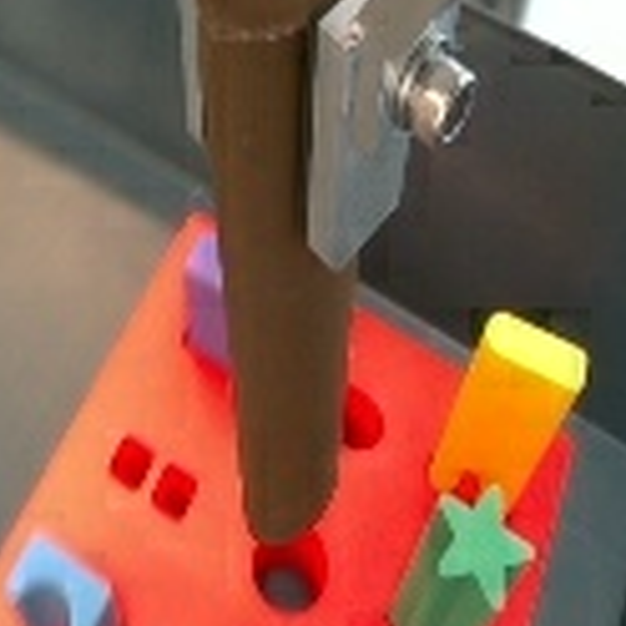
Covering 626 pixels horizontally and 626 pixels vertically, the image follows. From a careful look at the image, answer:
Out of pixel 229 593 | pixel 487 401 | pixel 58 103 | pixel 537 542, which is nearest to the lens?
pixel 487 401

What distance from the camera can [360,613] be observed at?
36.9 cm

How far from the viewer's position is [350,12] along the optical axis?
0.12m

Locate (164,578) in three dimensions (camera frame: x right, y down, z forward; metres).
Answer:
(-0.070, 0.093, 0.364)

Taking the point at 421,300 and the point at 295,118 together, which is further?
the point at 421,300

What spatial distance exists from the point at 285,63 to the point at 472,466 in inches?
11.05

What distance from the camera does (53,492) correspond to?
37.5 cm

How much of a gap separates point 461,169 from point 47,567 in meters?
0.27

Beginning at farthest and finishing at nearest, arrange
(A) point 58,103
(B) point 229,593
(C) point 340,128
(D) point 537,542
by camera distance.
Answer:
(A) point 58,103
(D) point 537,542
(B) point 229,593
(C) point 340,128

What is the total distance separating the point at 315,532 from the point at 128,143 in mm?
257

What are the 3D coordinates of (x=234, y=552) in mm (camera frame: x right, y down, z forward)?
(-38, 86, 373)

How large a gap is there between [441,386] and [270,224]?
0.29 m

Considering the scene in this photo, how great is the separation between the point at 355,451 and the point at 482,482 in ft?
0.21

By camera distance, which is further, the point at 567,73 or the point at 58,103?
the point at 58,103

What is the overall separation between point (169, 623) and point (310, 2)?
0.28 meters

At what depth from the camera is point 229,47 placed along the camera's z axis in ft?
0.39

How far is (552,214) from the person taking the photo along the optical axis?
1.421ft

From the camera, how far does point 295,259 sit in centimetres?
15.3

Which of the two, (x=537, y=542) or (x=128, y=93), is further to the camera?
(x=128, y=93)

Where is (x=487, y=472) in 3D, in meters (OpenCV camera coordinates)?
(0.081, 0.056, 0.375)

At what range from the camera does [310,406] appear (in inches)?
7.48

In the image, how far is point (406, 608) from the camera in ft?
1.11

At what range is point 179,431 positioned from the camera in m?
0.40
